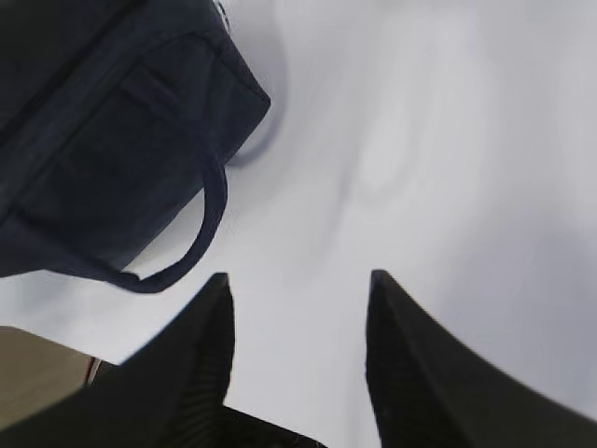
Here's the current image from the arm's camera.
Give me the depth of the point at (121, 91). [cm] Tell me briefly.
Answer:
That's 26.3 centimeters.
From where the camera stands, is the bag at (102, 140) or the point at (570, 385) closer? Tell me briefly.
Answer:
The bag at (102, 140), by the look of it.
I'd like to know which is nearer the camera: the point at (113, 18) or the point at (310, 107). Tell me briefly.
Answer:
The point at (113, 18) is nearer.
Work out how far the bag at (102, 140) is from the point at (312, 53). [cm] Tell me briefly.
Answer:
It's about 22.8 centimeters.
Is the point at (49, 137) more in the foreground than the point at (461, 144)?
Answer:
Yes.
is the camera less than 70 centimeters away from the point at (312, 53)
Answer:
Yes.
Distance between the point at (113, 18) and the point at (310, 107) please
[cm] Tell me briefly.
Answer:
I get 21.4 centimeters.
